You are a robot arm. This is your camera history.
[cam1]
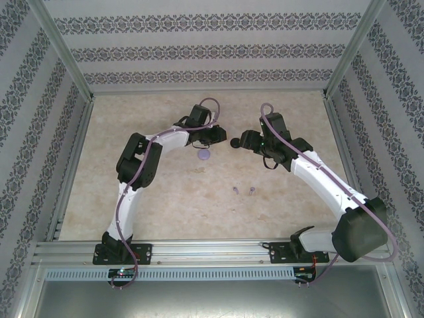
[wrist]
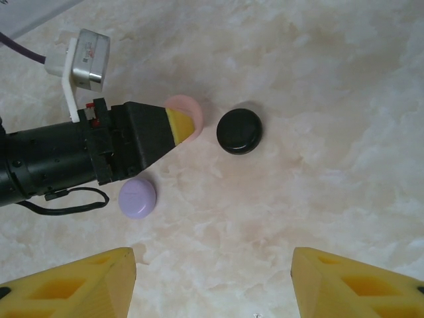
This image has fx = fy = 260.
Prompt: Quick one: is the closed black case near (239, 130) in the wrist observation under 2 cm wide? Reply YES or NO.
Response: NO.

